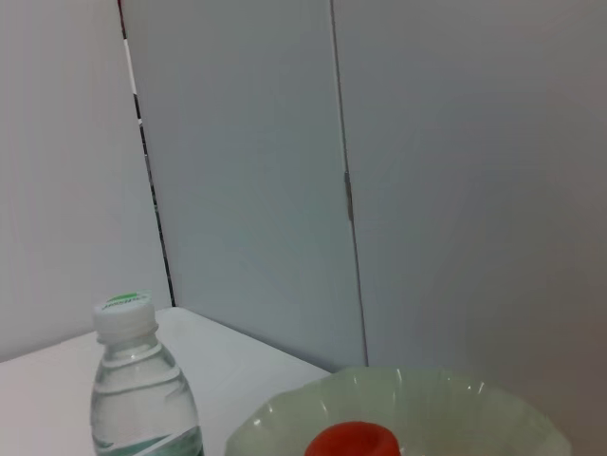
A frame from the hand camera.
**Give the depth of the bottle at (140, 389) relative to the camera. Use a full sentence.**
The bottle at (140, 389) is at a depth of 31.8 centimeters.

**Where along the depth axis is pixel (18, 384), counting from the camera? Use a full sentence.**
The distance between the lens and pixel (18, 384) is 66.3 centimeters.

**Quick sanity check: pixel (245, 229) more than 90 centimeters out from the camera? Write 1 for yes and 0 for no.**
0

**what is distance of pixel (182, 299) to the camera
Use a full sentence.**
Measured from the camera, pixel (182, 299) is 84.8 centimeters away.

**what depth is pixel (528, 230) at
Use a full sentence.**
The range from the camera to pixel (528, 230) is 39.2 centimeters.

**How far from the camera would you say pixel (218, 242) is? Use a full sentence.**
The z-distance from the camera to pixel (218, 242) is 72.7 centimeters.

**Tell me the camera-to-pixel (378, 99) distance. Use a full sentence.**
From the viewpoint of this photo, pixel (378, 99) is 46.8 centimeters away.

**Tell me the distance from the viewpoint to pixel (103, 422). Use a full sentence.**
From the lens, pixel (103, 422) is about 31.9 centimeters away.

